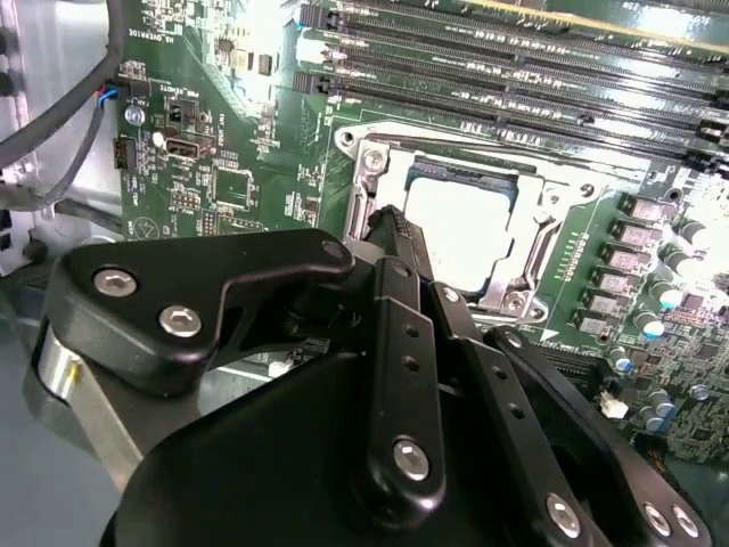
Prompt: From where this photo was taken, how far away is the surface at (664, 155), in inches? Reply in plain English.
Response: Looking through the camera, the surface at (664, 155) is about 6.4 in away.

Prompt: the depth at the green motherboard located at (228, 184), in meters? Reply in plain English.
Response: The green motherboard located at (228, 184) has a depth from the camera of 0.193 m.

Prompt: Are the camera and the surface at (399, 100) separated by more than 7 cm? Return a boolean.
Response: true

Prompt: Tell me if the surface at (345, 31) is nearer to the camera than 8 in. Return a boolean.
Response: true

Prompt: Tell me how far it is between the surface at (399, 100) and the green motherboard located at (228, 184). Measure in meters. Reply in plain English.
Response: In the real scene, the surface at (399, 100) and the green motherboard located at (228, 184) are separated by 0.080 m, point to point.

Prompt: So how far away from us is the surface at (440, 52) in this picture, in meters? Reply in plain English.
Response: From the lens, the surface at (440, 52) is about 0.157 m away.

